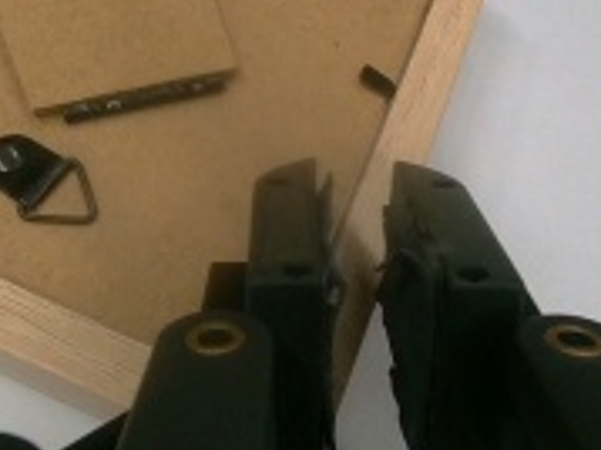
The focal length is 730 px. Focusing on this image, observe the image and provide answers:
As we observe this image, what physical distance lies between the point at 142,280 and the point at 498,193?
0.09 metres

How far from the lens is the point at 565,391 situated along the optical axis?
64 millimetres

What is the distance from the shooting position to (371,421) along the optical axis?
133 mm

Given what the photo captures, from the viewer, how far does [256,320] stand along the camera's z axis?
0.07m

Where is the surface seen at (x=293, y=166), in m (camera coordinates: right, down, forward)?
(-0.001, -0.008, 0.101)

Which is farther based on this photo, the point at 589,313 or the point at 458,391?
the point at 589,313

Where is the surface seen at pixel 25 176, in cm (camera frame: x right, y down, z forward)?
(-3.6, -0.6, 9.3)

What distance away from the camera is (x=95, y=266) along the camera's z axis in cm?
9.3

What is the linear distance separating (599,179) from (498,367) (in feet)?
0.34

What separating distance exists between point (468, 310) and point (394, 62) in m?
0.06

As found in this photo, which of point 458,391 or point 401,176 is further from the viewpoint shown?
point 401,176

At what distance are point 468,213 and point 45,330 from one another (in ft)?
0.17

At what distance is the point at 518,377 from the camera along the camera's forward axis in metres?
0.07

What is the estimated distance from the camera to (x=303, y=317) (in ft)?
0.25

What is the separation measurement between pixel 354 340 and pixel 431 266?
0.94 inches

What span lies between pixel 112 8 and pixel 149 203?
3.1 centimetres

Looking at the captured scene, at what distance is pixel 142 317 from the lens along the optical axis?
0.300 ft

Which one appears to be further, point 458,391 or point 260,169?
point 260,169

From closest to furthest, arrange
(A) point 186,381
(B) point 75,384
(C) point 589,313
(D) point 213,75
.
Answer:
(A) point 186,381, (B) point 75,384, (D) point 213,75, (C) point 589,313

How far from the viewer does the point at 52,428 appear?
0.394ft

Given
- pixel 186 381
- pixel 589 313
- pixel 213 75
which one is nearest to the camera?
pixel 186 381

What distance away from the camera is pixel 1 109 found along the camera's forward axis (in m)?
0.10

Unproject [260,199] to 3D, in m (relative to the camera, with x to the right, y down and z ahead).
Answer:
(-0.005, -0.003, 0.092)
